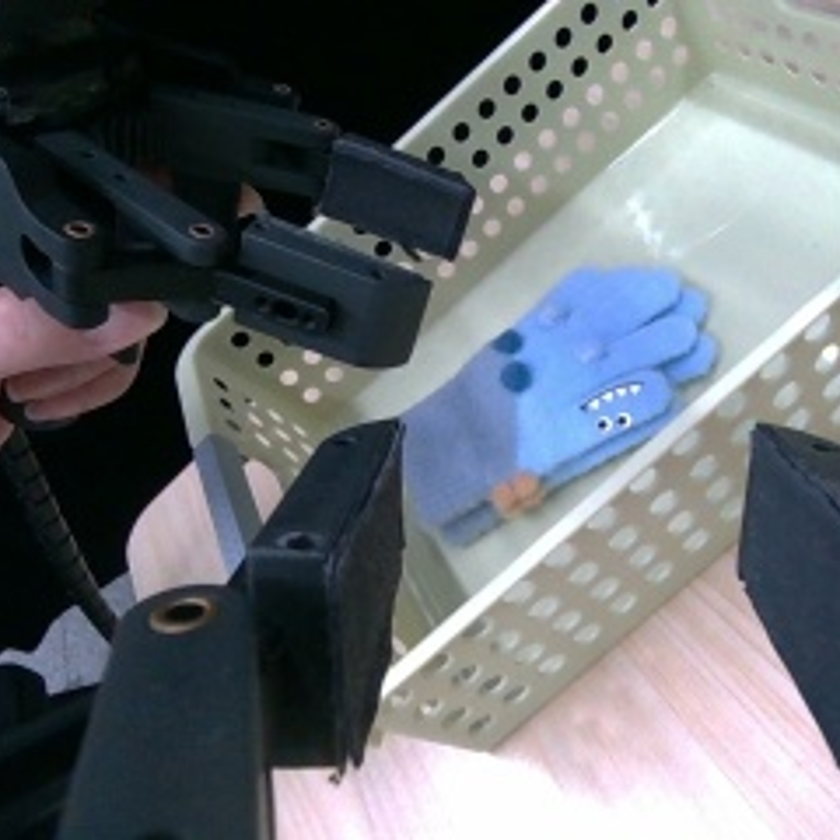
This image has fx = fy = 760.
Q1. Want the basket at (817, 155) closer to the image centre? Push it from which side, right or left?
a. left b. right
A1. b. right

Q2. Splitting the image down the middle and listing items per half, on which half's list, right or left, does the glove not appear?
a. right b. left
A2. b. left

